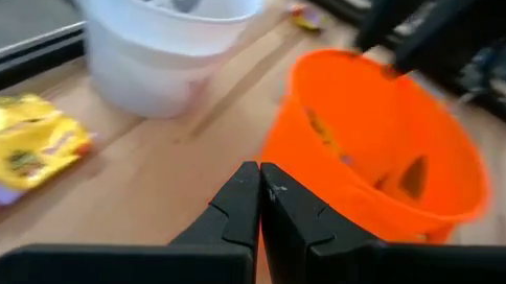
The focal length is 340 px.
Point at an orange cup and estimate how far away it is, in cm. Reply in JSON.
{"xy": [367, 140], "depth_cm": 30.1}
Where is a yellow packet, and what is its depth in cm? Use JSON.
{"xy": [23, 140], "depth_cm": 23.5}
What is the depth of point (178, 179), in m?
0.273
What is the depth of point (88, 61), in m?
0.326
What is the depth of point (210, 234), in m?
0.061
